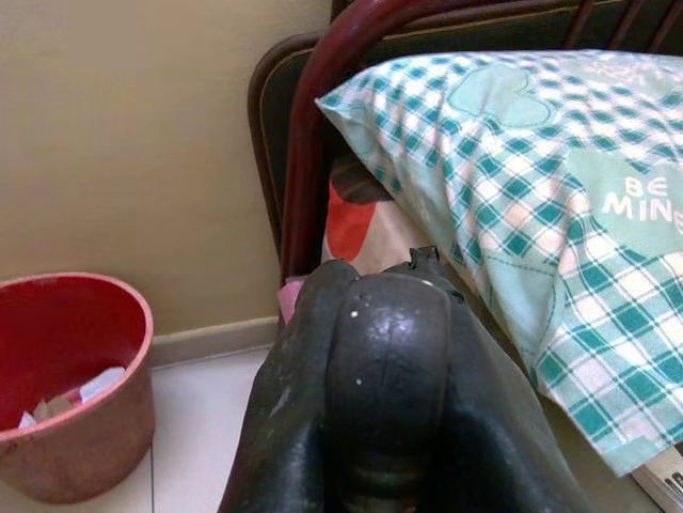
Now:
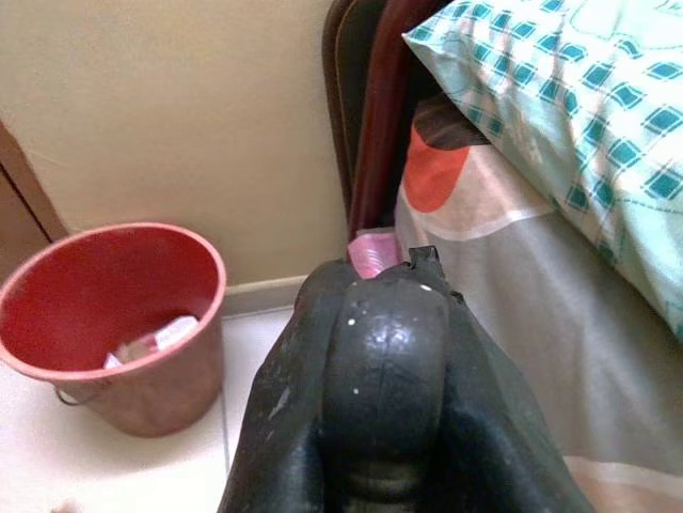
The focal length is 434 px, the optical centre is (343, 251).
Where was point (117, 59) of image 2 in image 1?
[40, 112]
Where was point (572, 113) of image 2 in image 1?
[448, 179]
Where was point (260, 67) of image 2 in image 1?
[188, 123]
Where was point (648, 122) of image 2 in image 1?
[505, 189]
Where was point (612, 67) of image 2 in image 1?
[478, 141]
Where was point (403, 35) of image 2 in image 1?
[316, 101]
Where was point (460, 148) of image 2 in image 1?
[368, 203]
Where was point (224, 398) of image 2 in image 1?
[153, 454]
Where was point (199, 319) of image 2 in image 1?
[125, 369]
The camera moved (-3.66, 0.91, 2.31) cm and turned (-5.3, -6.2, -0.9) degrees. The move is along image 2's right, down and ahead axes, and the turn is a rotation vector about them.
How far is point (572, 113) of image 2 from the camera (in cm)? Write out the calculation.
Same point in image 1: (448, 179)
Lens distortion: small
Without the rotation = (448, 179) rotated by (5.3, 6.2, 0.9) degrees = (504, 136)
Shift in x = 504 - 572 = -68 px
Pixels from centre = 504 - 343 = 161 px
Depth = (focal length * move right - pixels from centre * move ahead) / shift = (434 * (-3.66) - 161 * 2.31) / (-68) = (-1588.44 - 371.91) / (-68) = -1960.35 / (-68) = 28.8 cm
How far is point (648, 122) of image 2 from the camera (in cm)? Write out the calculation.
Same point in image 1: (505, 189)
Lens distortion: small
Without the rotation = (505, 189) rotated by (5.3, 6.2, 0.9) degrees = (566, 146)
Shift in x = 566 - 648 = -82 px
Pixels from centre = 566 - 343 = 223 px
Depth = (focal length * move right - pixels from centre * move ahead) / shift = (434 * (-3.66) - 223 * 2.31) / (-82) = (-1588.44 - 515.13) / (-82) = -2103.57 / (-82) = 25.7 cm
